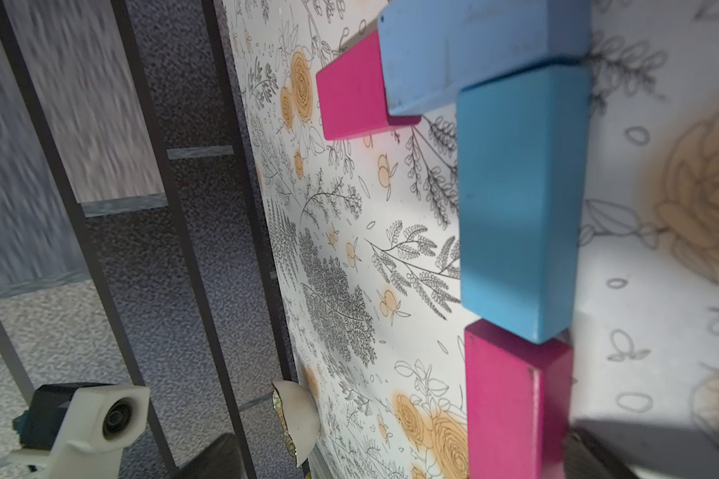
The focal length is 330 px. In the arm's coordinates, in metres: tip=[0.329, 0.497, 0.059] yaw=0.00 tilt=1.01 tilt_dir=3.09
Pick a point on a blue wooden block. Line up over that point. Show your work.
Blue wooden block: at (523, 114)
Spot straight below the gripper: (479, 404)
Gap right in the image: about 0.002 m
Gap up in the image: about 0.084 m
Image right, in the arm's axes = (cos(yaw), sin(yaw)) = (cos(0.00), sin(0.00)) = (1.000, 0.000)
Image up, in the arm's axes = (-sin(yaw), cos(yaw)) = (0.000, 1.000)
Move = gap right * image right + gap up * image up = 0.002 * (1.000, 0.000) + 0.084 * (0.000, 1.000) = (0.002, 0.084) m
Target = tip + move = (0.329, 0.497) + (0.002, 0.084) = (0.331, 0.581) m
Length of the move = sqrt(0.002^2 + 0.084^2) = 0.084 m
Lined up already (within 0.02 m)? 0.084 >= 0.02, so no
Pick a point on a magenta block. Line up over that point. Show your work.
Magenta block: at (517, 371)
Spot straight below the gripper: (479, 404)
Gap right in the image: about 0.012 m
Gap up in the image: about 0.022 m
Image right, in the arm's axes = (cos(yaw), sin(yaw)) = (cos(0.00), sin(0.00)) = (1.000, 0.000)
Image up, in the arm's axes = (-sin(yaw), cos(yaw)) = (0.000, 1.000)
Move = gap right * image right + gap up * image up = 0.012 * (1.000, 0.000) + 0.022 * (0.000, 1.000) = (0.012, 0.022) m
Target = tip + move = (0.329, 0.497) + (0.012, 0.022) = (0.341, 0.519) m
Length of the move = sqrt(0.012^2 + 0.022^2) = 0.025 m
Lined up already (within 0.02 m)? 0.025 >= 0.02, so no
